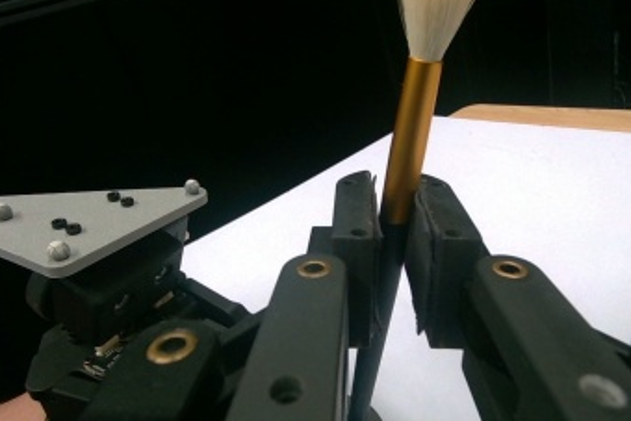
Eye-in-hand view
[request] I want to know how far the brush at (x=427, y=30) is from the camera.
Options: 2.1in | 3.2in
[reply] 3.2in
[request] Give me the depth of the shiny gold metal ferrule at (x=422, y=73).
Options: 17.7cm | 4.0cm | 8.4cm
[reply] 8.4cm
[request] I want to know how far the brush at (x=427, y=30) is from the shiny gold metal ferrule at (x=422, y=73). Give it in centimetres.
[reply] 0.8cm
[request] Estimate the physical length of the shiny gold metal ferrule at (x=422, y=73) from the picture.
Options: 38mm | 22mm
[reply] 38mm
